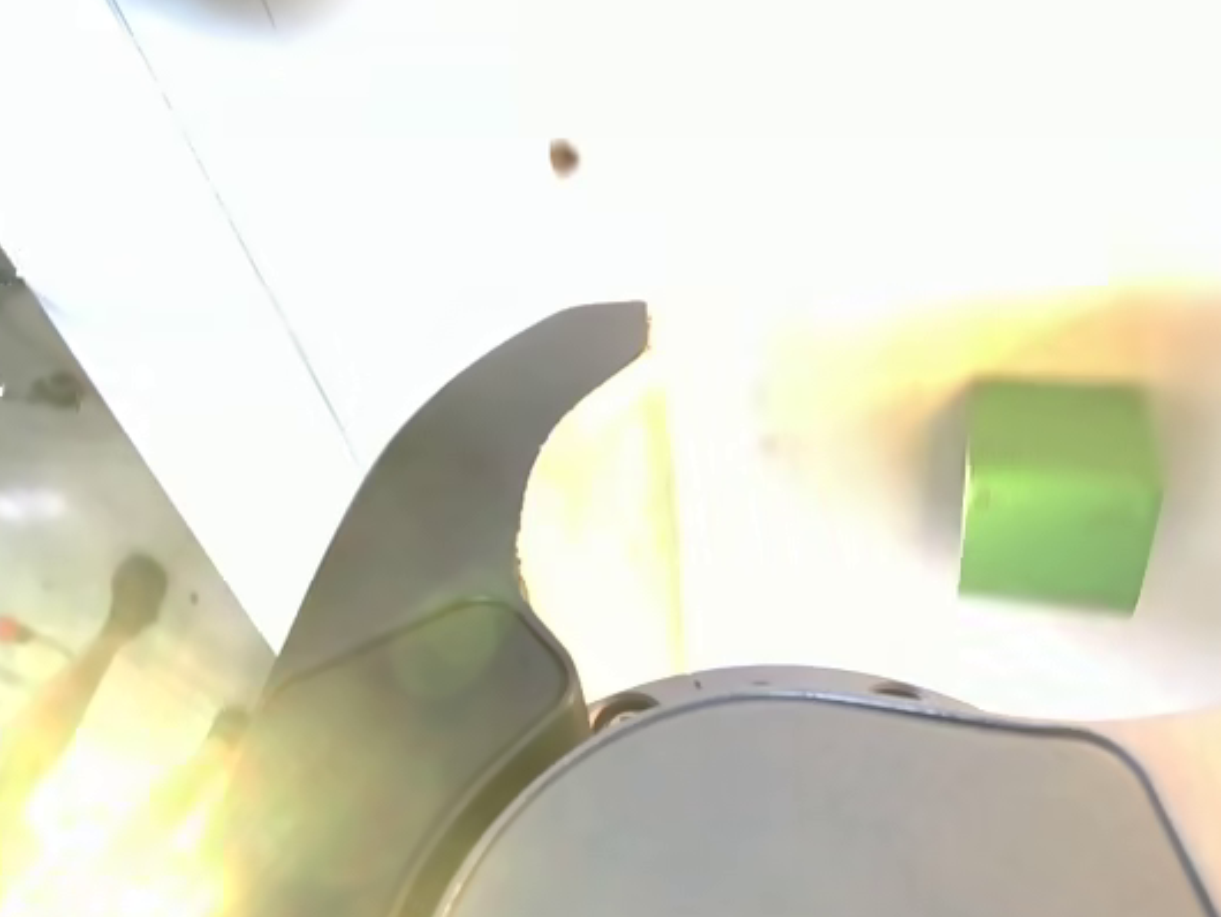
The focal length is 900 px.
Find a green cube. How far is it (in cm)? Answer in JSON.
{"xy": [1063, 494], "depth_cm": 19.6}
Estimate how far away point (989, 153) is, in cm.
20.0
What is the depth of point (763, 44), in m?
0.201
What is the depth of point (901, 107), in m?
0.200
